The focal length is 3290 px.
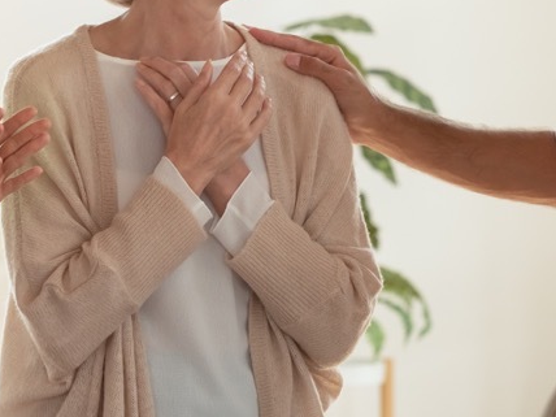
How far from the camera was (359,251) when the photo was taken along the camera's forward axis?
4716 mm

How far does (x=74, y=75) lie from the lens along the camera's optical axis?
477cm

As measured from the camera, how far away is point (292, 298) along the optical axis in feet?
14.8

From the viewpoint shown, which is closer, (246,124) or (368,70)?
(246,124)

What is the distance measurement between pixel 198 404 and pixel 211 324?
126mm

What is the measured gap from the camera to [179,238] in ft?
14.7

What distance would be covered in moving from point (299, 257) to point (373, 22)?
16.9 feet

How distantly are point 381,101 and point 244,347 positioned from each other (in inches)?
39.7

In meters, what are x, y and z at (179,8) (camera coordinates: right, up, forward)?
(-0.15, 0.30, 4.92)

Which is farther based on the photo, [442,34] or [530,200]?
[442,34]

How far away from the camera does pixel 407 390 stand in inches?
387

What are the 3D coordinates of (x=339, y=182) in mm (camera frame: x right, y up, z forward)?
(90, 38, 4783)

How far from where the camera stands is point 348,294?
457cm

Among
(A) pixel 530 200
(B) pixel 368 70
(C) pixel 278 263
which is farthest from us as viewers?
(B) pixel 368 70

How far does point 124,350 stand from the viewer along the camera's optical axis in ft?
14.9

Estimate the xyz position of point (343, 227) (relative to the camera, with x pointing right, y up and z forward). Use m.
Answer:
(0.09, -0.03, 4.74)

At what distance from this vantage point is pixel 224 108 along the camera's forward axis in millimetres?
4588

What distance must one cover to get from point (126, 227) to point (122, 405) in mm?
244

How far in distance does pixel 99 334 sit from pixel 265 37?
2.71ft

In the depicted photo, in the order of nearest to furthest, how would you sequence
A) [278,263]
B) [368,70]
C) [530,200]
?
[278,263], [530,200], [368,70]

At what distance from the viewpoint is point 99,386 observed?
4554mm

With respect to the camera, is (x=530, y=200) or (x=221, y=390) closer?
(x=221, y=390)

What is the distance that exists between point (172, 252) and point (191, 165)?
14cm
